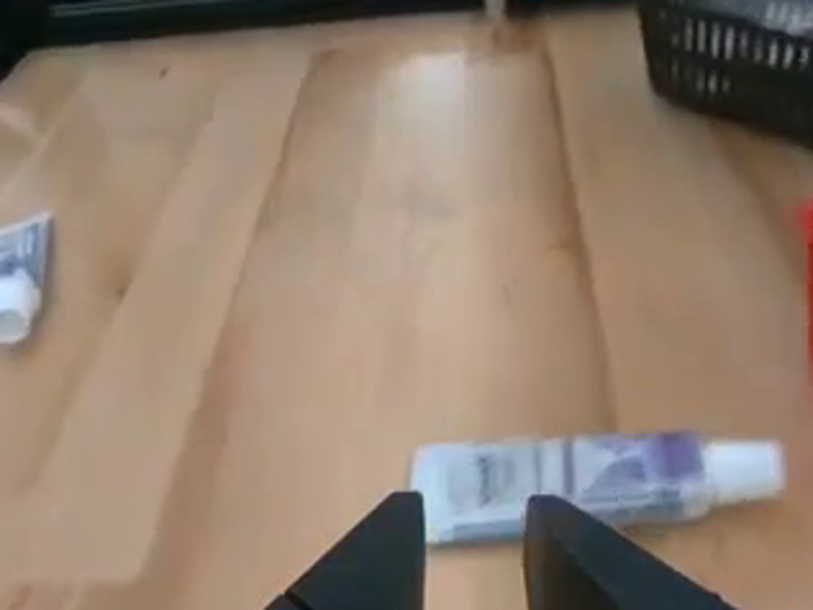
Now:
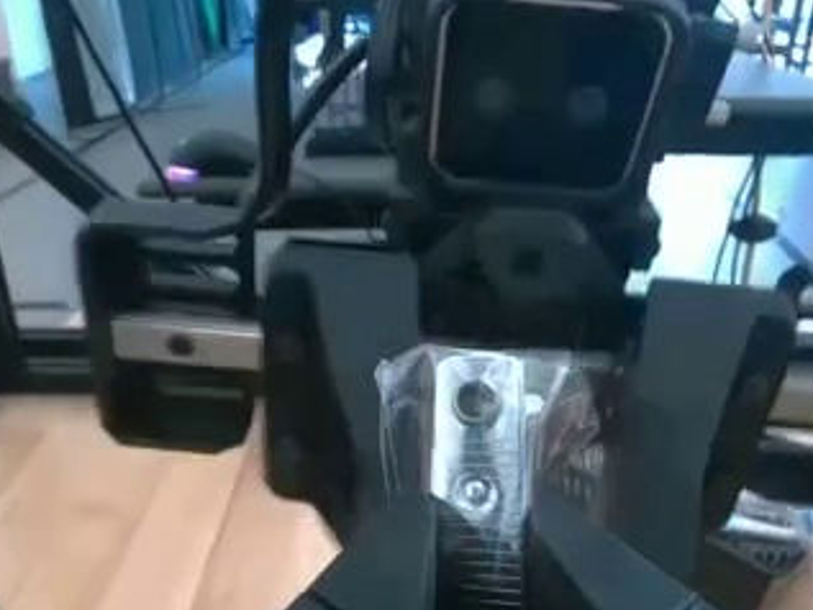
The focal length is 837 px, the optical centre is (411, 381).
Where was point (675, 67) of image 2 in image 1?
out of view
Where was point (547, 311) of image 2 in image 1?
out of view
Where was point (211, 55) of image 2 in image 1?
out of view
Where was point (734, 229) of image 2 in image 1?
out of view
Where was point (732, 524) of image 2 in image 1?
out of view
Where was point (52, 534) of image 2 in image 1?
[104, 158]
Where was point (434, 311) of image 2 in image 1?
out of view
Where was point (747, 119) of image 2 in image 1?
out of view
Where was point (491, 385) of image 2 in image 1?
out of view
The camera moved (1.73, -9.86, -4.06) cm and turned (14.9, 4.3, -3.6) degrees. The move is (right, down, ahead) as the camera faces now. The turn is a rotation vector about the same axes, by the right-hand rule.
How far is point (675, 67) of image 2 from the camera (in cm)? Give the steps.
Match in image 1: out of view, so can't triangulate
Depth by eye ≈ 16.0 cm
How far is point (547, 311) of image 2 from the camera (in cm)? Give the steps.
Match in image 1: out of view, so can't triangulate
Depth by eye ≈ 17.7 cm
